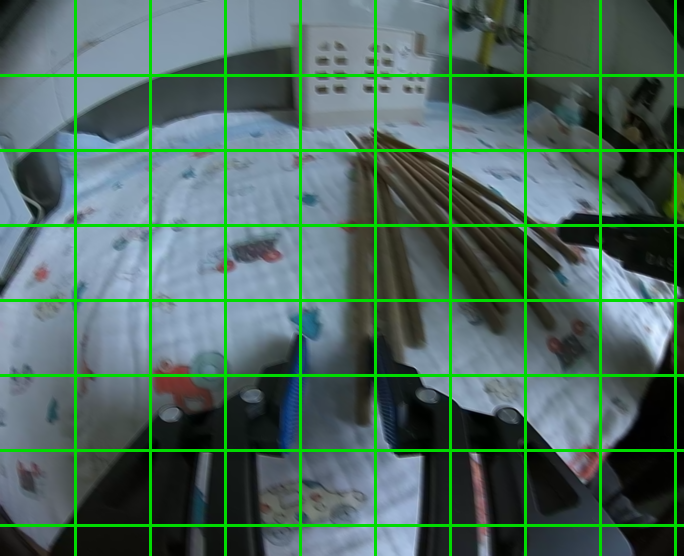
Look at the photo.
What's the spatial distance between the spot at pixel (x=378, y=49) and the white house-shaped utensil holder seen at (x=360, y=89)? Around 60 mm.
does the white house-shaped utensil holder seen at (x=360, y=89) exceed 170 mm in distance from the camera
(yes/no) Yes.
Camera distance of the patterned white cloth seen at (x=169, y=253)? Around 167 mm.
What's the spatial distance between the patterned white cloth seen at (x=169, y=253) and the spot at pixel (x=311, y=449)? Around 157 mm.
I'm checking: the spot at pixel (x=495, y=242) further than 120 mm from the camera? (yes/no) Yes.
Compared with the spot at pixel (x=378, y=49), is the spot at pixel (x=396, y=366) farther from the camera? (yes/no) No.
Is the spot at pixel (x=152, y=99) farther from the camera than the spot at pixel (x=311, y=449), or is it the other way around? The spot at pixel (x=152, y=99).
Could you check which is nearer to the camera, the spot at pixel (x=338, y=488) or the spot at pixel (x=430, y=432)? The spot at pixel (x=430, y=432).
